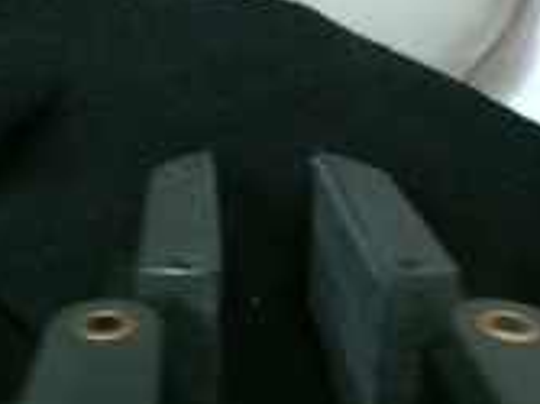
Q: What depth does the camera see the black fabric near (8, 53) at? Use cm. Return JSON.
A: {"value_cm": 12.2}
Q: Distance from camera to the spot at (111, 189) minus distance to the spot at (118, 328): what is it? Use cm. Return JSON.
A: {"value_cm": 3.7}
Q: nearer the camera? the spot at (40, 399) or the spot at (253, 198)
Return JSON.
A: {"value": "spot at (40, 399)"}
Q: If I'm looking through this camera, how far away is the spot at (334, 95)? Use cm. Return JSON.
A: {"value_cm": 11.4}
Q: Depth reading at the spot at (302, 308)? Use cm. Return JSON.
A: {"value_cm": 9.5}
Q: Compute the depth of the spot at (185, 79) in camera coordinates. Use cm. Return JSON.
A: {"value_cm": 12.0}
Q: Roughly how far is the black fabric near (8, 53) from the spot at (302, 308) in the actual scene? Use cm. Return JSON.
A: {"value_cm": 7.1}
